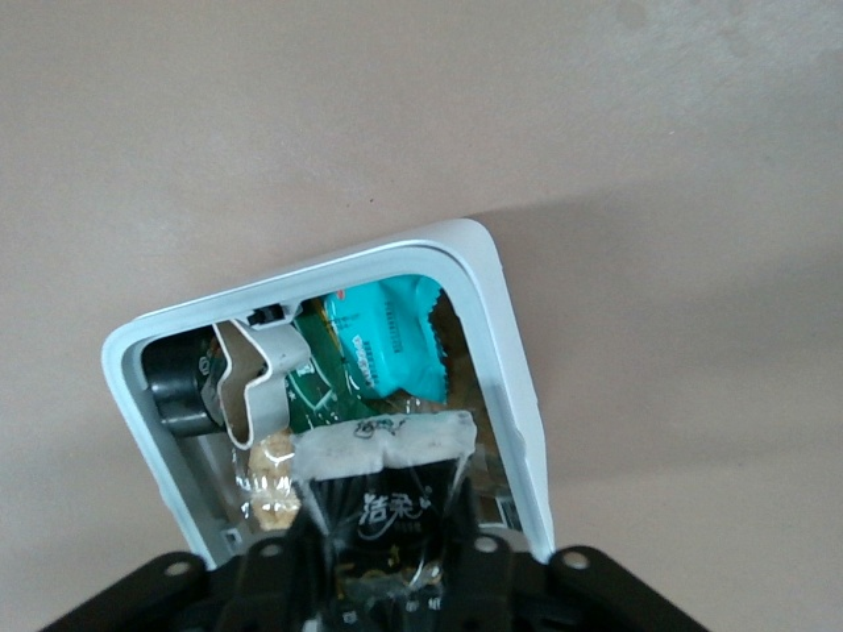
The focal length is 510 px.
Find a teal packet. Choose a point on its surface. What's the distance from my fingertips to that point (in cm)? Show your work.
Where the fingertips would meet: at (391, 503), depth ≈ 16.4 cm
Teal packet: at (378, 319), depth ≈ 17.5 cm
Ahead = object depth - fingertip depth = 17.5 - 16.4 = 1.1 cm
Right of the fingertips ≈ -0.5 cm
Down from the fingertips ≈ -5.9 cm
Distance = sqrt(ahead^2 + right^2 + down^2) = sqrt(1.1^2 + (-0.5)^2 + (-5.9)^2) = 6.0 cm
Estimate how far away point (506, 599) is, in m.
0.09
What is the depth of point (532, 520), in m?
0.18
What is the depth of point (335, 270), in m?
0.16
